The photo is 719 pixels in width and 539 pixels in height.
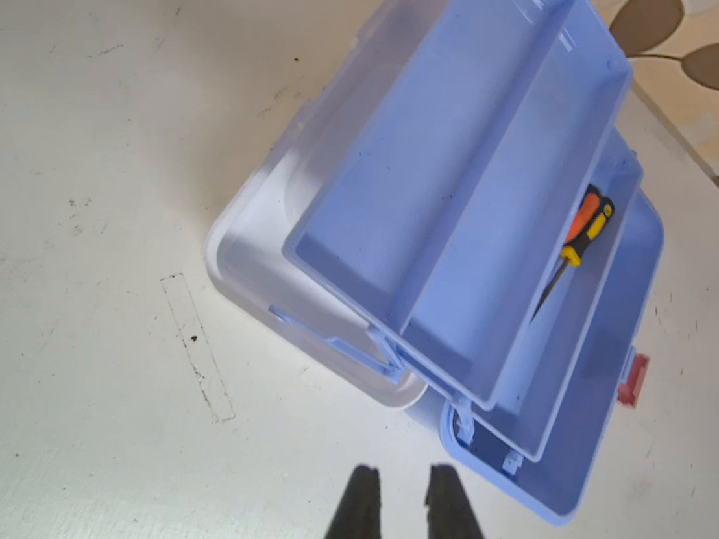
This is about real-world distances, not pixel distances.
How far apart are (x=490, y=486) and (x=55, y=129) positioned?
39.0 centimetres

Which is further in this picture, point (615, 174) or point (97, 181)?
point (615, 174)

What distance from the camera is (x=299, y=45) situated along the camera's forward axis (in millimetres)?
303

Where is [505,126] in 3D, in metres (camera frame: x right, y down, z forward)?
(0.079, -0.072, 0.222)

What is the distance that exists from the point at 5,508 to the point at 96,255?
0.12 metres

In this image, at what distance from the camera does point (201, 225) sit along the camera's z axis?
10.89 inches

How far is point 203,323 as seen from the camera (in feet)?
0.91

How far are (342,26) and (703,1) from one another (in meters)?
0.38

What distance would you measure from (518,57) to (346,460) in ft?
0.90

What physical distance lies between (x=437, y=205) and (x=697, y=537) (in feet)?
1.98

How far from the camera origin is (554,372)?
11.22 inches

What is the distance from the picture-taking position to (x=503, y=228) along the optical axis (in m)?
0.23

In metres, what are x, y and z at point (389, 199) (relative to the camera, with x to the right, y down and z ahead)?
(0.016, -0.032, 0.207)

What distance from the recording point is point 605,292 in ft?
1.28

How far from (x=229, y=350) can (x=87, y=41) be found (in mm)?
182

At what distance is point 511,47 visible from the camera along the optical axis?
0.788 feet

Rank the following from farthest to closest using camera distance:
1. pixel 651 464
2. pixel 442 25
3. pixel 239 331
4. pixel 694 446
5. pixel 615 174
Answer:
pixel 694 446 → pixel 651 464 → pixel 615 174 → pixel 239 331 → pixel 442 25

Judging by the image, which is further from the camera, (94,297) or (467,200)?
(94,297)

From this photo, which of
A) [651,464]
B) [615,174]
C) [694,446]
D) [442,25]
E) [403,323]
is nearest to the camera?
[403,323]

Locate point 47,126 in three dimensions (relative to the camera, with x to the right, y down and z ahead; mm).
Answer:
(-163, -72, 245)

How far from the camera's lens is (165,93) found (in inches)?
10.55

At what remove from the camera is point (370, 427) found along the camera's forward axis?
0.33m

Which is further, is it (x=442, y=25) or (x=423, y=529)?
(x=423, y=529)
